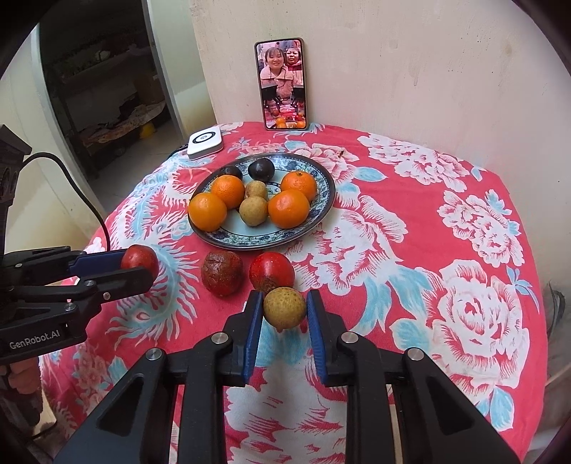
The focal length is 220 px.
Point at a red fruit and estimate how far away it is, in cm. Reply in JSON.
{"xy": [272, 271], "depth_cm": 13.9}
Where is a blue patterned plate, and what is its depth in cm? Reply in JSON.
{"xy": [232, 236], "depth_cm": 19.2}
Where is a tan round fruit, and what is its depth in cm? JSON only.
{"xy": [284, 303], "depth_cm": 11.1}
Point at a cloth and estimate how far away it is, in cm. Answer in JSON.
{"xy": [419, 252], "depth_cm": 16.4}
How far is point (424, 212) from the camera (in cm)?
19.2
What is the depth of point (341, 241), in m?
0.181
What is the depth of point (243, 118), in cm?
37.6
